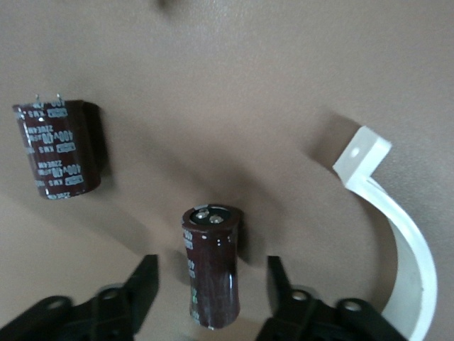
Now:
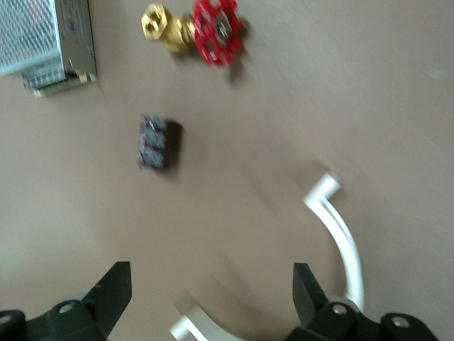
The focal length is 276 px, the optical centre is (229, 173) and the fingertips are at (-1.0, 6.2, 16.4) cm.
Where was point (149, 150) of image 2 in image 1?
[53, 165]
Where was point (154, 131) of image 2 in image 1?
[50, 129]
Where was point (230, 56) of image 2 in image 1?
out of view
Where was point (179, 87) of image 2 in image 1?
[70, 37]
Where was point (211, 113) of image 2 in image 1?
[143, 72]
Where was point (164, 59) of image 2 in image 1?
out of view
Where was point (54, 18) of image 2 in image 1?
out of view
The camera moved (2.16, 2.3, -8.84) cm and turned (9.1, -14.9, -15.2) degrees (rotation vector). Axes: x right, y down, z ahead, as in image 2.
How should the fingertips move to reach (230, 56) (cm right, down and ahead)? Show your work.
Same point in image 1: out of view, so can't triangulate
Depth ≈ 20.9 cm
Right of the camera = (x − centre x) × depth / focal length = (230 − 229) × 20.9 / 276 = 0.1 cm
Down from the camera = (y − centre y) × depth / focal length = (56 − 173) × 20.9 / 276 = -8.9 cm
From the fingertips = (right, down, depth) − fingertips = (0.1, -8.9, 20.9) − (-1.0, 6.2, 16.4) = (1.1, -15.1, 4.5) cm
Is that point where the fingertips would close? no
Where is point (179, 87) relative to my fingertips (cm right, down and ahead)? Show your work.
Same point in image 1: (70, 37)
Lens distortion: small, but the point shifts too little to triangulate reliably
Depth ≈ 24.9 cm
Right of the camera = (x − centre x) × depth / focal length = (179 − 229) × 24.9 / 276 = -4.5 cm
Down from the camera = (y − centre y) × depth / focal length = (87 − 173) × 24.9 / 276 = -7.8 cm
From the fingertips = (right, down, depth) − fingertips = (-4.5, -7.8, 24.9) − (-1.0, 6.2, 16.4) = (-3.5, -14.0, 8.5) cm
Is that point where the fingertips would close? no
